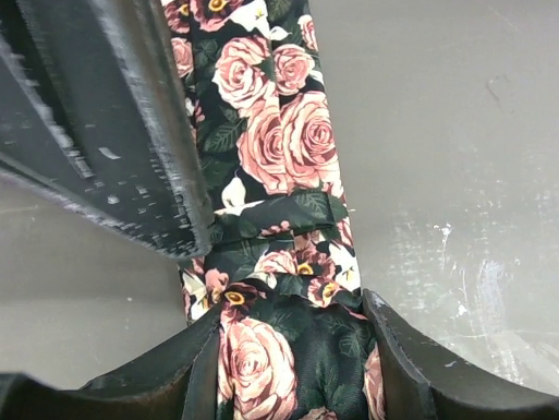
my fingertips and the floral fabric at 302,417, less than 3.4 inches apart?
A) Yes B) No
A
